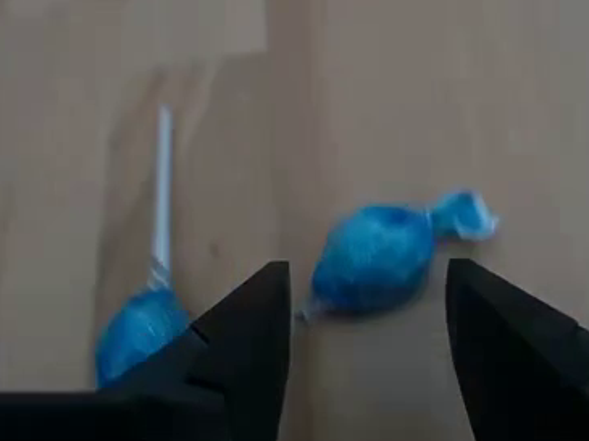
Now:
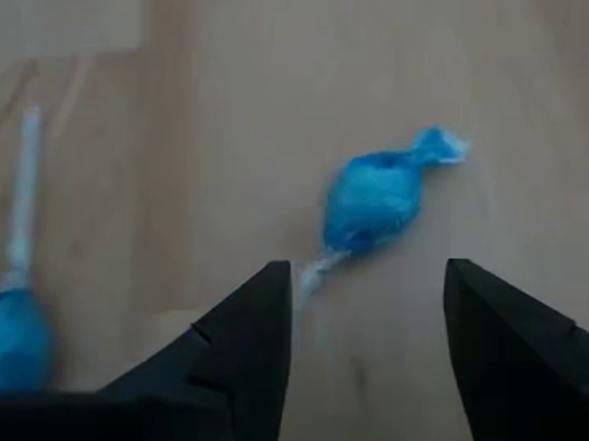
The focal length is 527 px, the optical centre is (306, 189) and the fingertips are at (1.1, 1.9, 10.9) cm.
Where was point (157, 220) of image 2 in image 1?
[296, 219]
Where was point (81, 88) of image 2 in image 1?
[208, 91]
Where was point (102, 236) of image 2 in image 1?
[241, 236]
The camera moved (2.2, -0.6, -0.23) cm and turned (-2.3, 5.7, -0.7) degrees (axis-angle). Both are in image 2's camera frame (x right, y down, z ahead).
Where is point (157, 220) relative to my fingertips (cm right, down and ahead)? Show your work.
Same point in image 1: (296, 219)
Lens distortion: small
Without the rotation = (296, 219) rotated by (2.3, -5.7, 0.7) degrees = (243, 197)
Shift in x = 243 − 157 = 86 px
Pixels from centre = 243 − 306 = -63 px
Depth = (focal length × move right − pixels from centre × move ahead) / shift = (527 × 2.2 − (-63) × (-0.23)) / 86 = (1159.4 − 14.49) / 86 = 1144.91 / 86 = 13.3 cm
Right of the camera = (x − centre x) × depth / focal length = (157 − 306) × 13.3 / 527 = -3.8 cm
Down from the camera = (y − centre y) × depth / focal length = (220 − 189) × 13.3 / 527 = 0.8 cm
From the fingertips = (right, down, depth) − fingertips = (-3.8, 0.8, 13.3) − (1.1, 1.9, 10.9) = (-4.9, -1.1, 2.4) cm
Would the fingertips close on that exact spot? no
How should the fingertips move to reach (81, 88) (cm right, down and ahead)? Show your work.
Same point in image 1: (208, 91)
Lens distortion: small
Without the rotation = (208, 91) rotated by (2.3, -5.7, 0.7) degrees = (153, 65)
Shift in x = 153 − 81 = 72 px
Pixels from centre = 153 − 306 = -153 px
Depth = (focal length × move right − pixels from centre × move ahead) / shift = (527 × 2.2 − (-153) × (-0.23)) / 72 = (1159.4 − 35.19) / 72 = 1124.21 / 72 = 15.6 cm
Right of the camera = (x − centre x) × depth / focal length = (81 − 306) × 15.6 / 527 = -6.7 cm
Down from the camera = (y − centre y) × depth / focal length = (88 − 189) × 15.6 / 527 = -3.0 cm
From the fingertips = (right, down, depth) − fingertips = (-6.7, -3.0, 15.6) − (1.1, 1.9, 10.9) = (-7.8, -4.9, 4.7) cm
Would the fingertips close on that exact spot? no
